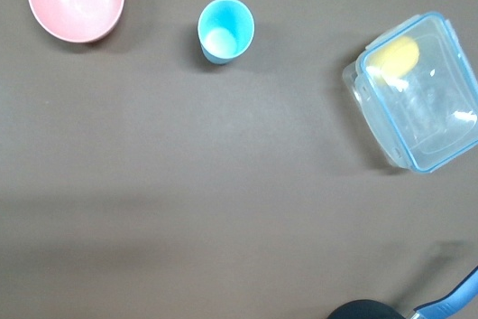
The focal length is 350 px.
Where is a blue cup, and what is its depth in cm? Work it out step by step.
Pixel: (226, 20)
Endpoints: (199, 37), (253, 22)
Span in the image = √((253 - 199)² + (37 - 22)²) = 56 px
Physical span ≈ 8.2 cm
Depth = focal length · physical span / span in the image = 350 · 8.2 / 56 = 51.2 cm
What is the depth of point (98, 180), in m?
0.574
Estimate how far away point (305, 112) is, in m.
0.565
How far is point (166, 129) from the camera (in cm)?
56.4
